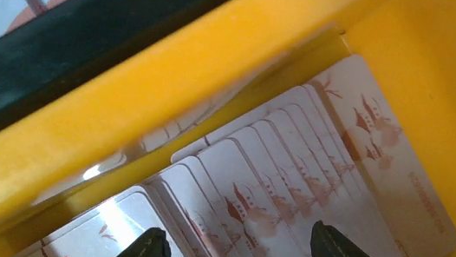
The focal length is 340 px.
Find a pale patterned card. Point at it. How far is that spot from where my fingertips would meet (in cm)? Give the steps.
Where the fingertips would meet: pixel (241, 244), depth: about 9.6 cm
Pale patterned card: pixel (372, 135), depth: about 12.1 cm
Forward = object depth - fingertip depth = 12.1 - 9.6 = 2.5 cm
Right of the fingertips: about 4.7 cm
Down from the fingertips: about -3.0 cm
Straight-line distance = sqrt(forward^2 + right^2 + down^2) = sqrt(2.5^2 + 4.7^2 + (-3.0)^2) = 6.1 cm
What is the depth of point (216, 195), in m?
0.113
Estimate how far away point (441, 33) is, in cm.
8.5
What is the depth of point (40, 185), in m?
0.045
